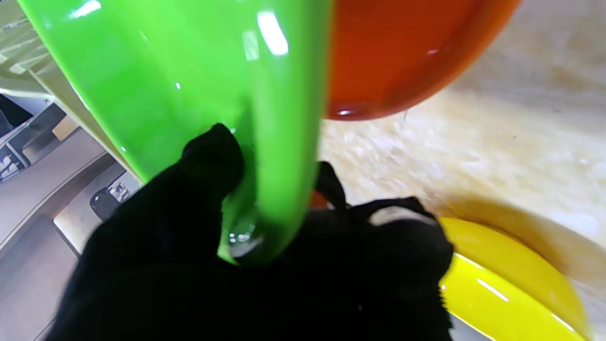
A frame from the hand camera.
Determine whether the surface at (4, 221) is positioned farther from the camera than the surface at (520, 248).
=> yes
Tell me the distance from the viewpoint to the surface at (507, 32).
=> about 113 mm
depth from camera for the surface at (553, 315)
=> about 152 mm
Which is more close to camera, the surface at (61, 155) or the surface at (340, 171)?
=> the surface at (340, 171)
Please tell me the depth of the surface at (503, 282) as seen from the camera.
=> about 160 mm
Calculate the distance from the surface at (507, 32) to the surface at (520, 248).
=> about 135 mm
